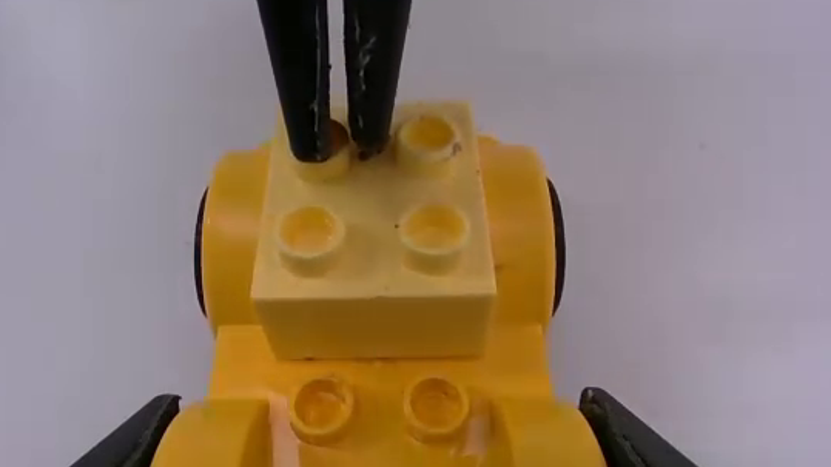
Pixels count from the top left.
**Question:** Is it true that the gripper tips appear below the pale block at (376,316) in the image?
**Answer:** yes

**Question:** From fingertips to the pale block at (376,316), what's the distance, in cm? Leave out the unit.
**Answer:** 2.4

